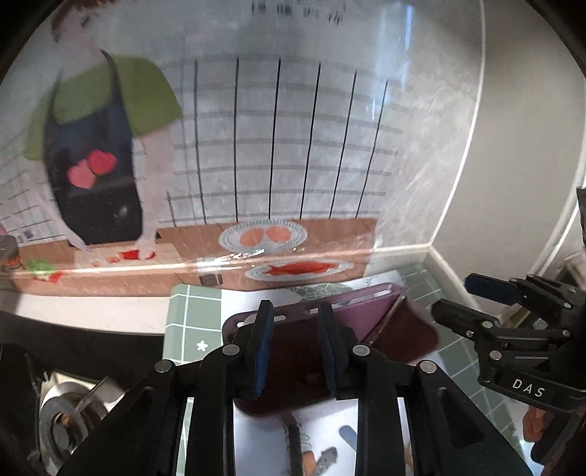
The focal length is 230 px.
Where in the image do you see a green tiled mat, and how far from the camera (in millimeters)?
(190, 322), 264 millimeters

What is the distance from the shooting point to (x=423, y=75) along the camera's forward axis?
0.603 ft

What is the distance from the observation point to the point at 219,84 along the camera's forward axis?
167mm

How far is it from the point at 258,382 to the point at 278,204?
8.88 inches

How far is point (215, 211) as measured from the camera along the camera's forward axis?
25.8cm

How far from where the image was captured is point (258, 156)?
0.746ft

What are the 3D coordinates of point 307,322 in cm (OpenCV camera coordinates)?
(1.2, 6.6, 19.1)

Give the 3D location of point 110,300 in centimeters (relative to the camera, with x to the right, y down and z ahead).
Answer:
(-31.2, 9.0, 28.0)

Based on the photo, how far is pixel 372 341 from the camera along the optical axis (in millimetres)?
234

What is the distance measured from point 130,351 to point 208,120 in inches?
12.01

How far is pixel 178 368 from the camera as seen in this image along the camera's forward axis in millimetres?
67

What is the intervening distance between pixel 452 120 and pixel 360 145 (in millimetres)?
166

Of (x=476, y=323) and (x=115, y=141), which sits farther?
(x=115, y=141)

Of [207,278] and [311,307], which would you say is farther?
[207,278]

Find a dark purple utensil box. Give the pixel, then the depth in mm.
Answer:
(370,315), 223 mm

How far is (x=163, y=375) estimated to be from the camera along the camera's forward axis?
0.189ft

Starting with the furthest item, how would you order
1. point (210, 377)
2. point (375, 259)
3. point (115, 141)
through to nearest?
1. point (375, 259)
2. point (115, 141)
3. point (210, 377)

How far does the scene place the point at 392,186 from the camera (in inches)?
11.31

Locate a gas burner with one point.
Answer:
(66, 414)

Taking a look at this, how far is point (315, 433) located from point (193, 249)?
277 millimetres
